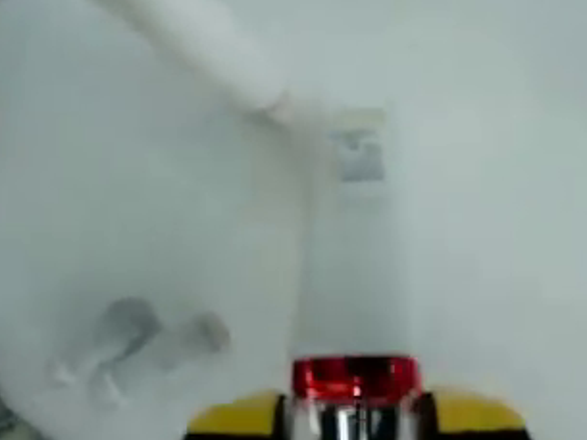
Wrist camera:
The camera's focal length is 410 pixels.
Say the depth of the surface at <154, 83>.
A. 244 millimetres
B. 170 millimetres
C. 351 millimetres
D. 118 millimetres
A

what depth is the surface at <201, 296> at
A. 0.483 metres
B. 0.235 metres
B

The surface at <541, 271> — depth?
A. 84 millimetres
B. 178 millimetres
B

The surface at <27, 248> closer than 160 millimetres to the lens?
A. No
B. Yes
A

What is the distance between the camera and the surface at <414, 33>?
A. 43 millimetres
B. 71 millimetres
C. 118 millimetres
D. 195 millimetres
D

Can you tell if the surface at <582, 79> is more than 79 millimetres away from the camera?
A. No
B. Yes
B

